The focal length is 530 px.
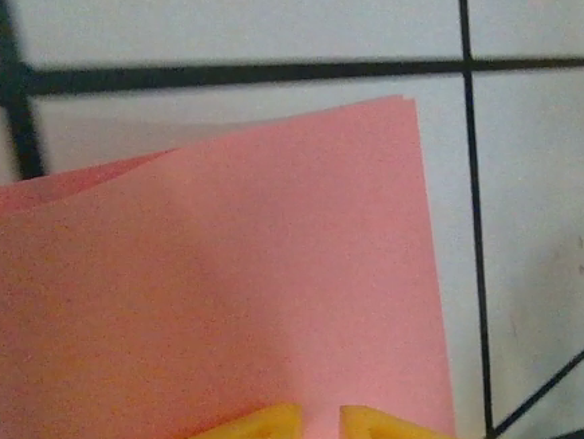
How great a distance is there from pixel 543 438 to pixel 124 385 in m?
0.146

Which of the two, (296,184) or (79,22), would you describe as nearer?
(79,22)

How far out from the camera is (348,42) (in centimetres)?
10.2

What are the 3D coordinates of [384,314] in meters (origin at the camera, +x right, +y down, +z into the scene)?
(0.020, 0.020, 0.112)

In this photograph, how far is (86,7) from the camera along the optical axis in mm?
71

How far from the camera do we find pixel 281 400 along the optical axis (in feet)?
0.313

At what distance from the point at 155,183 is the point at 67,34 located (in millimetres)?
22

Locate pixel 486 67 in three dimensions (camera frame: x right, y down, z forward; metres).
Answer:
(0.049, -0.038, 0.133)

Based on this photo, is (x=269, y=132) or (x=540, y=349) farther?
(x=540, y=349)

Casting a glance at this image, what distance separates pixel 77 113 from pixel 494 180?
0.106 metres

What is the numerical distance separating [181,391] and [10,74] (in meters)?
0.050

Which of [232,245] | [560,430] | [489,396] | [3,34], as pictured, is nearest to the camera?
[3,34]

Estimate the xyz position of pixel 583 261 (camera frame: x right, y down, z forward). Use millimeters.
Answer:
(100, 14, 178)

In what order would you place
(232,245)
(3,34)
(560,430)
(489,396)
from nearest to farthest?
(3,34)
(232,245)
(489,396)
(560,430)

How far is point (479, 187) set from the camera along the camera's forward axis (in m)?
0.133

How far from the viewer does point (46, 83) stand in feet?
0.224

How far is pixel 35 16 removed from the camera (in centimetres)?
6.7

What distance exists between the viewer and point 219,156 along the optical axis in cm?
8.4

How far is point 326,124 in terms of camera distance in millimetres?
99

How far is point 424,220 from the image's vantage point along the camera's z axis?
0.392 feet

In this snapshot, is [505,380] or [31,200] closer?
[31,200]

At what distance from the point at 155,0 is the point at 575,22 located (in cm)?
14.2

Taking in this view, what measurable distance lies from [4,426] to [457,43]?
0.116 metres
